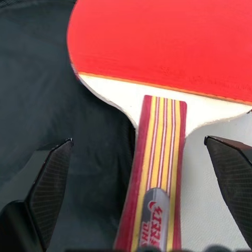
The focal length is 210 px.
Is the surface at (201, 220) nearer the camera than the surface at (232, 33), or is it the reverse? Answer in a sentence.
Answer:
In the comparison between the surface at (201, 220) and the surface at (232, 33), the closer to the camera is the surface at (201, 220).
Which is further into the scene, the surface at (158, 157) or the table tennis paddle at (171, 42)? Answer in a sentence.
Answer:
In this photo, of the surface at (158, 157) and the table tennis paddle at (171, 42), the more distant one is the table tennis paddle at (171, 42).
Say whether the surface at (62, 104) sits closer to the lens than the surface at (80, 225) does.
Answer:
no
Give the depth of the surface at (35, 174) relative to the camera. Measure in cm. Answer in a sentence.
Answer:
The camera's distance to the surface at (35, 174) comes out to 6.8 cm.
